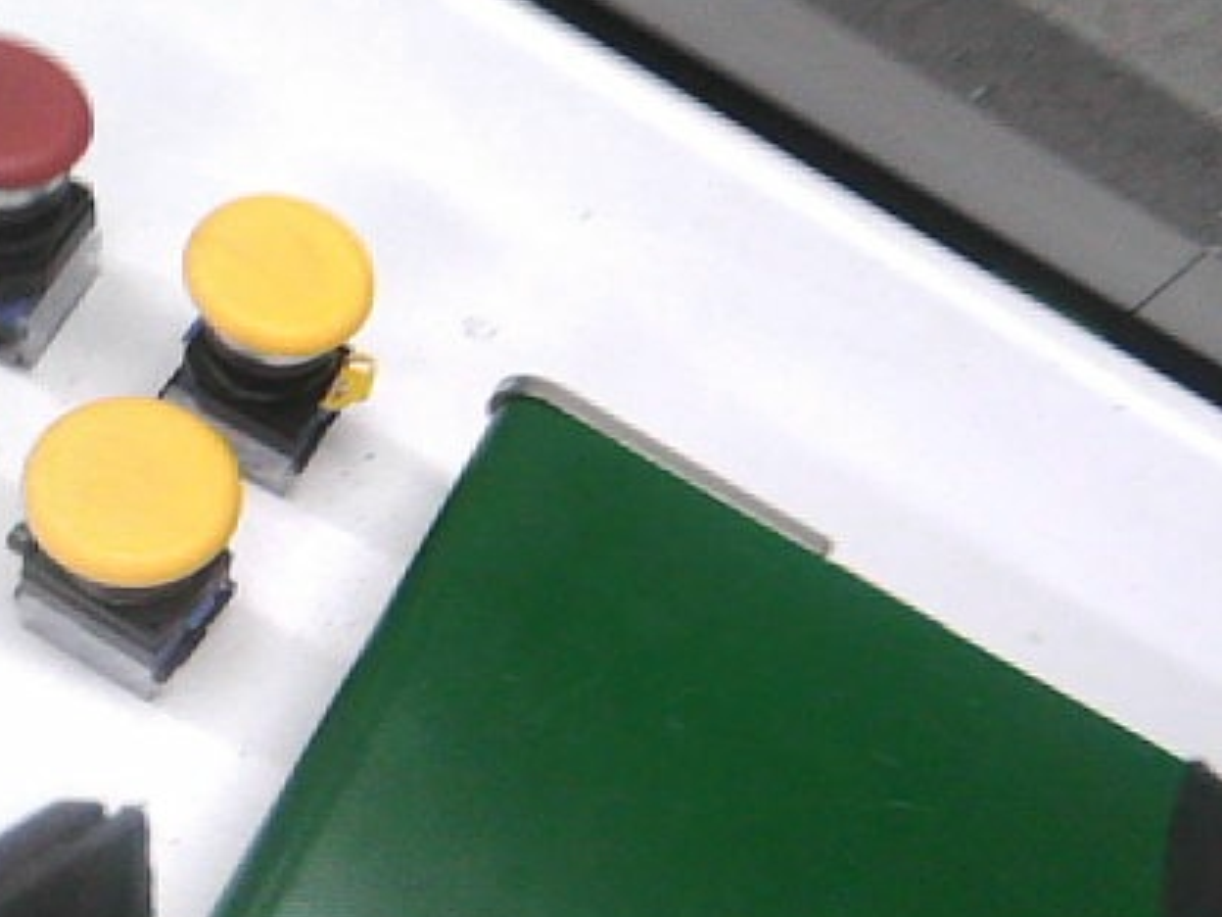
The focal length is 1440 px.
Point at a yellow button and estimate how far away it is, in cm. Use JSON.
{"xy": [127, 480], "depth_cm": 26.9}
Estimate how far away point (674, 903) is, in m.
0.280
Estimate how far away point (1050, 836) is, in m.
0.315
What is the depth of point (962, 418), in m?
0.438
